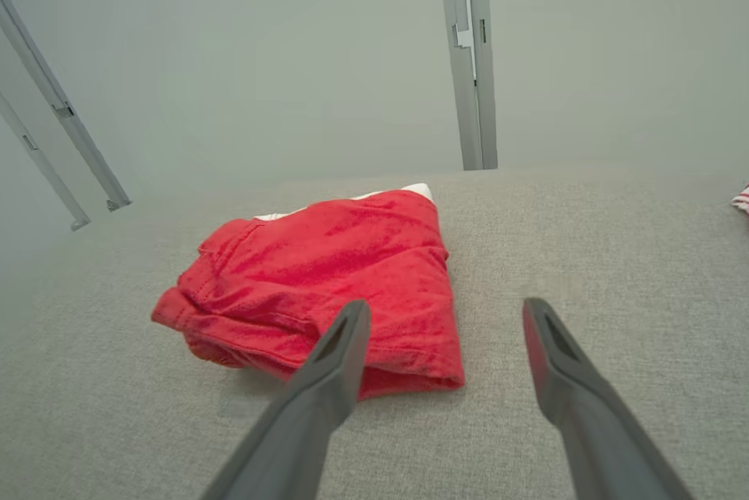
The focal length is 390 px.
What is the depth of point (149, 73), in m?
0.830
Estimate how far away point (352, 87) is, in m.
0.748
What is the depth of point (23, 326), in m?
0.343
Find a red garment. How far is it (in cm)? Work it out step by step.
Pixel: (270, 282)
Opposite edges: (166, 325), (449, 286)
Span in the image = sqrt((449 - 166)^2 + (325 - 286)^2) = 286 px
True span ≈ 15.2 cm
Depth = focal length * true span / span in the image = 390 * 15.2 / 286 = 20.7 cm
